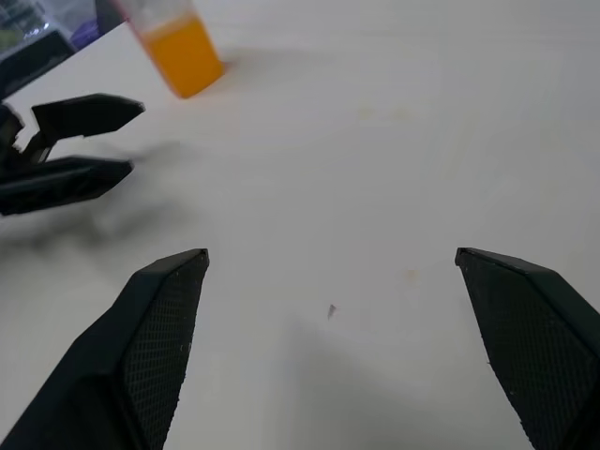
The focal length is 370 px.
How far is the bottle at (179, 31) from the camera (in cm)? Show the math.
Physical size ≈ 5.7 cm
Edge pixels: (147, 52), (200, 19)
Size in pixels = sqrt((200 - 147)^2 + (52 - 19)^2) = 62 px
Distance from the camera = focal length * physical size / size in pixels = 370 * 5.7 / 62 = 34.0 cm
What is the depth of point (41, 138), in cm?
26.3
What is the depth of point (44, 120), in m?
0.255
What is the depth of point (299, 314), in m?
0.165
